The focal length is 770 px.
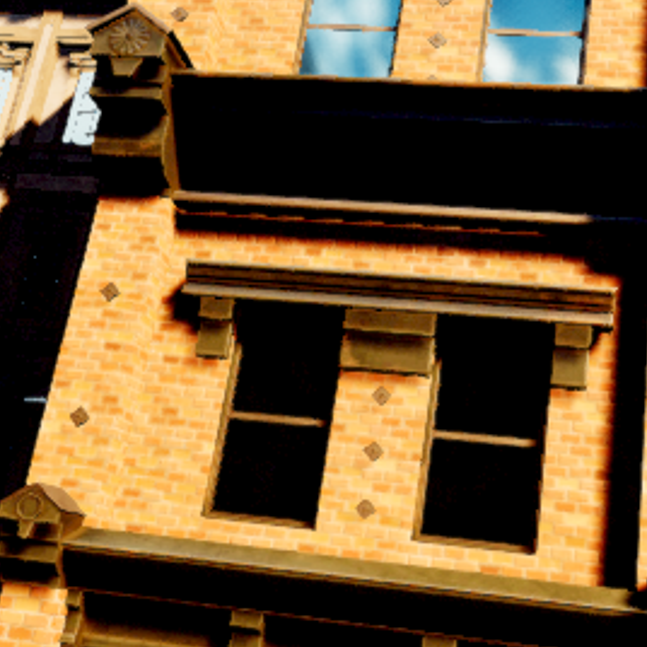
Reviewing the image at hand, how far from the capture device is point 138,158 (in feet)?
24.3

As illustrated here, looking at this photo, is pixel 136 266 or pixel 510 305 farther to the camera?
pixel 136 266

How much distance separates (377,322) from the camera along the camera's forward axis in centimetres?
667

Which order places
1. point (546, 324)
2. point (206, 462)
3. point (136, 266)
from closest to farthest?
point (546, 324), point (206, 462), point (136, 266)

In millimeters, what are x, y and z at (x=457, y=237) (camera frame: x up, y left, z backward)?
(748, -1242, -6929)

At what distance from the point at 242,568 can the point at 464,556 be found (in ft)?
5.66

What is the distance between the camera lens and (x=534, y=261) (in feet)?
21.9

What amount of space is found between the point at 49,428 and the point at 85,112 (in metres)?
8.27

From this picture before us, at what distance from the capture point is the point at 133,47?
7328mm

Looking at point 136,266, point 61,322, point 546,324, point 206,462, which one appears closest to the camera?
point 546,324

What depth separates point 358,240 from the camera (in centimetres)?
716

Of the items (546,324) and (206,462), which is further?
(206,462)

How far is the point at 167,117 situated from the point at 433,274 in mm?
2774

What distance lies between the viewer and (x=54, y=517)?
6236 millimetres

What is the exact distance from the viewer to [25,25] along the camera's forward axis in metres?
14.6

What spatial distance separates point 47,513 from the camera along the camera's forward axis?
626 cm

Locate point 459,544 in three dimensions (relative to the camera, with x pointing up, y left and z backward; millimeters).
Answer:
(-1804, -1125, -6039)

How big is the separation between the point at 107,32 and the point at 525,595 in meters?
5.98

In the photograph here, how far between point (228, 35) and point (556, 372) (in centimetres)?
474

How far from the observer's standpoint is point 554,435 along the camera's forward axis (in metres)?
6.09

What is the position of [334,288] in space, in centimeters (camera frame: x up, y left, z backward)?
(28, -14, -684)

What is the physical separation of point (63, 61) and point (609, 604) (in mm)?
12806
